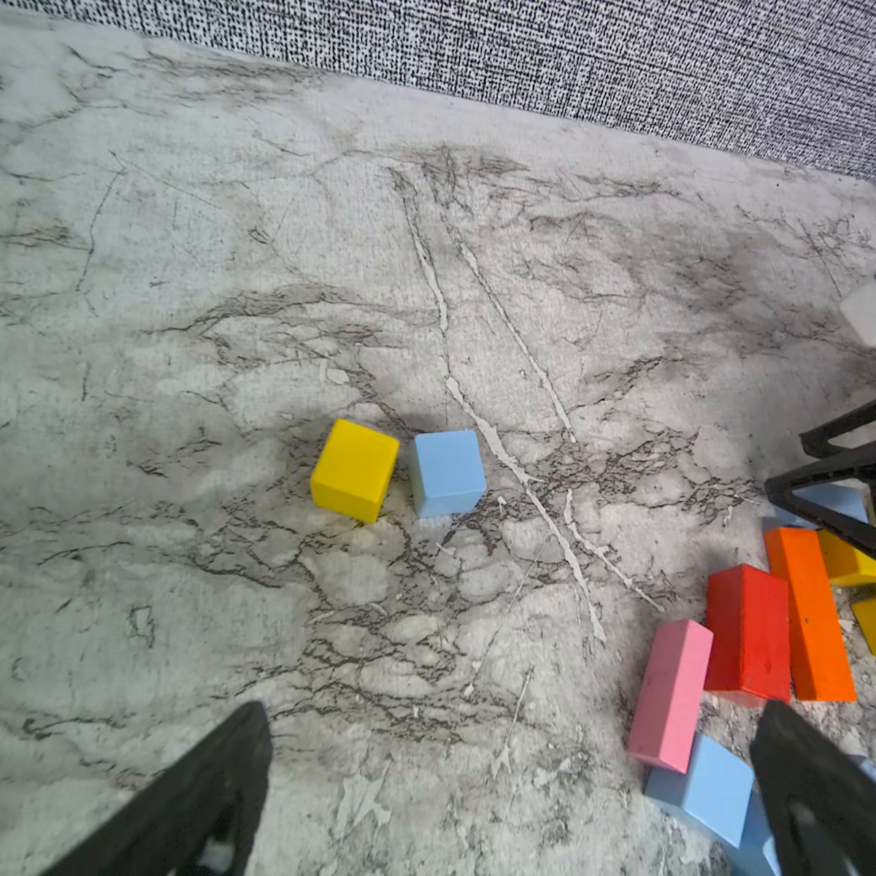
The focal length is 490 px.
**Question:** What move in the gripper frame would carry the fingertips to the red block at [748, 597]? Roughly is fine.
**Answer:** right by 12 cm / down by 9 cm / forward by 12 cm

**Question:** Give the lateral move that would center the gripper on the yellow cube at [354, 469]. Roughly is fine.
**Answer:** left by 6 cm

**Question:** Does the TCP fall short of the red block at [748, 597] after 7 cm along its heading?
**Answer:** yes

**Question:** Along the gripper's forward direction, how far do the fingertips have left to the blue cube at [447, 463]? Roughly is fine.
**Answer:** around 13 cm

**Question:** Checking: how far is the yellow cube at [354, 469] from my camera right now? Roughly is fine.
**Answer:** around 21 cm

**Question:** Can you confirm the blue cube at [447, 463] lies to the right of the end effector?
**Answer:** no

